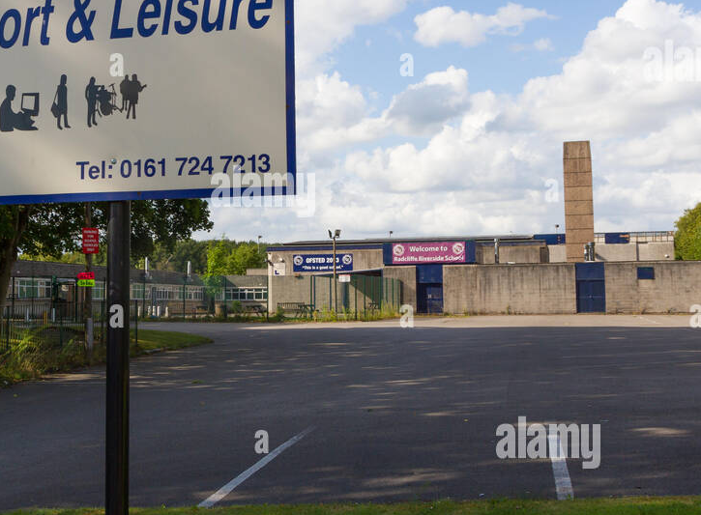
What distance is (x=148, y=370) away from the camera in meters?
19.3

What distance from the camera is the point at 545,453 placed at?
8.80 metres

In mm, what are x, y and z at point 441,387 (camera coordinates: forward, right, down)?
(14812, 1558, 2278)

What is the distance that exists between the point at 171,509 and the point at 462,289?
58.4 meters

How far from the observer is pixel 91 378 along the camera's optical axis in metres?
17.7

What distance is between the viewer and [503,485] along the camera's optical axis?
24.4 ft

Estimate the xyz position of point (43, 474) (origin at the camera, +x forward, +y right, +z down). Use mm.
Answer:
(8050, -3068, 2174)

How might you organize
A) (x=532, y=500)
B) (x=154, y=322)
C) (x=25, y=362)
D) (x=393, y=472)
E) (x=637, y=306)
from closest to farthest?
(x=532, y=500) < (x=393, y=472) < (x=25, y=362) < (x=154, y=322) < (x=637, y=306)

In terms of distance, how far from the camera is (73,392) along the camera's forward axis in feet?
49.6

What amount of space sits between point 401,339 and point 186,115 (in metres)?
27.1

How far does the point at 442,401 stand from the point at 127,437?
10.5 m

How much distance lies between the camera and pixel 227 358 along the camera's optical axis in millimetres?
22362

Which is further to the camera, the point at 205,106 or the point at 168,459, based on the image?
the point at 168,459

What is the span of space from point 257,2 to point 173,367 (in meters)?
17.9

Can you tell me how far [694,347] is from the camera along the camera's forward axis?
942 inches

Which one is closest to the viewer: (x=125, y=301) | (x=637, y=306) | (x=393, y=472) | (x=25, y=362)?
(x=125, y=301)

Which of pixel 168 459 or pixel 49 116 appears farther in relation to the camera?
pixel 168 459

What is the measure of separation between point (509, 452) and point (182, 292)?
192ft

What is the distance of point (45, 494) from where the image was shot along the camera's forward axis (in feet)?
23.6

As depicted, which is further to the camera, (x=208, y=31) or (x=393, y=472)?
(x=393, y=472)

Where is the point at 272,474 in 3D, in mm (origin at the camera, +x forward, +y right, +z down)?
(7972, -762, 2087)

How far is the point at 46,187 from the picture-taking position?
311 cm

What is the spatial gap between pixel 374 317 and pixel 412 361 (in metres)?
32.2
